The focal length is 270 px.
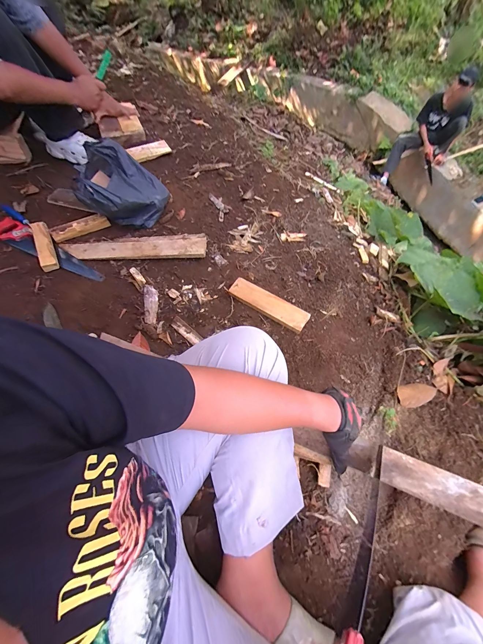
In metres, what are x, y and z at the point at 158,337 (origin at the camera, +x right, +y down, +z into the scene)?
(-0.239, 0.045, 0.778)

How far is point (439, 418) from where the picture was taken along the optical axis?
691 mm

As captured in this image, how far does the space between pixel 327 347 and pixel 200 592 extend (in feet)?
1.837

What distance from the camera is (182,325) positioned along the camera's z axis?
78.8 centimetres

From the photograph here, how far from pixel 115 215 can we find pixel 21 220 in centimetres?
35.9

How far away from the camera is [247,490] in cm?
46.1

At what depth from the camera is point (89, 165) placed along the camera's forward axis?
963 millimetres

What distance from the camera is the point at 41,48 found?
1.077 m

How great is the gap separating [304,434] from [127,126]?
1.439m

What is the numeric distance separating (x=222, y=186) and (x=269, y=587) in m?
1.185

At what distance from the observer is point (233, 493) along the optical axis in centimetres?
46.9

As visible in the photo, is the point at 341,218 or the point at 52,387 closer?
the point at 52,387

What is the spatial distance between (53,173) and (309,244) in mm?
1130

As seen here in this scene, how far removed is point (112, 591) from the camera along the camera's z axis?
0.811 ft

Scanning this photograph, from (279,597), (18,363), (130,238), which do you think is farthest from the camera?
(130,238)

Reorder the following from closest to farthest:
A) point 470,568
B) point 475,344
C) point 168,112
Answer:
point 470,568 < point 475,344 < point 168,112

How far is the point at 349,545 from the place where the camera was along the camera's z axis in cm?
55.1

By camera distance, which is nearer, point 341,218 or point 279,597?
point 279,597

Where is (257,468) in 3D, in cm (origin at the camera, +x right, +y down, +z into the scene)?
(2.7, 25.5, 47.2)

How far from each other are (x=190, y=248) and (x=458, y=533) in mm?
945

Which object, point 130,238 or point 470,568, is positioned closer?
point 470,568

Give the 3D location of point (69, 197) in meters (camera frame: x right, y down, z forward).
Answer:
(-0.667, -0.483, 1.050)

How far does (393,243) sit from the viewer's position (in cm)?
105.7
